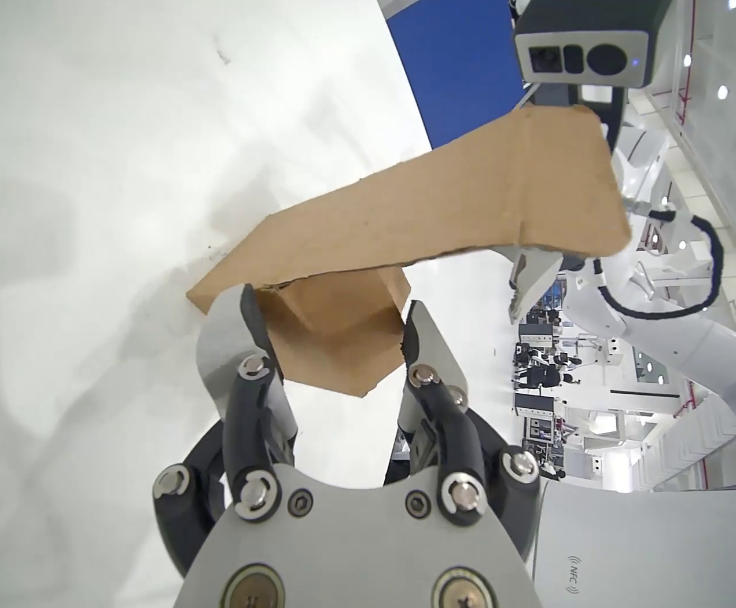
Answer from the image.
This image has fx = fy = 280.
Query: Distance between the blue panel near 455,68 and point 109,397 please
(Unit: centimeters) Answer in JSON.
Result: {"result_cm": 103.2}
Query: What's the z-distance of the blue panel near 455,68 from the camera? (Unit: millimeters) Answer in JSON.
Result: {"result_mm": 772}
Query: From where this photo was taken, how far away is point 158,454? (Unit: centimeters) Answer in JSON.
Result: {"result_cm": 13.0}
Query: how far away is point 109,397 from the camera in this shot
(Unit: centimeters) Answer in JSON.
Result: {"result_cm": 11.5}
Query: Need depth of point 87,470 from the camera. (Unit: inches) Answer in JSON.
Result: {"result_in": 4.2}
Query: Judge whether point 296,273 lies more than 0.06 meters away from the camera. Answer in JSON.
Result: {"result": true}
